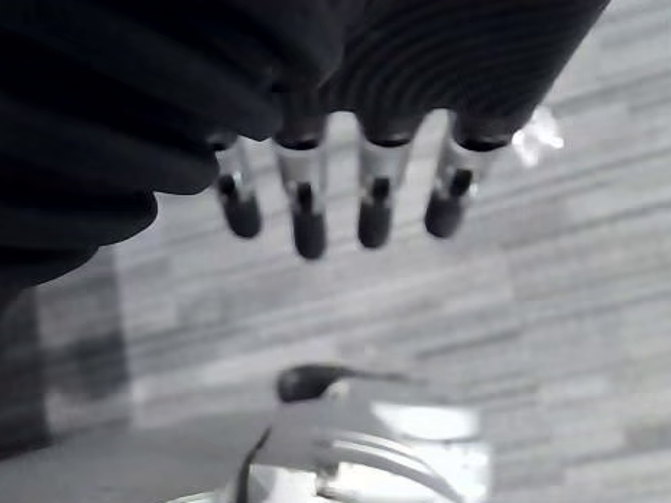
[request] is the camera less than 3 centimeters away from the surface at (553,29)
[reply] no
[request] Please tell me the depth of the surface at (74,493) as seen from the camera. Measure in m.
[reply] approx. 0.148 meters
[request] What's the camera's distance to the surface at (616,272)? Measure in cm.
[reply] approx. 52.1 centimeters
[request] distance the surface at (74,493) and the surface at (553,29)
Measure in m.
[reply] approx. 0.186 meters
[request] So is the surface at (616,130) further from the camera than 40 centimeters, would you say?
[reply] yes
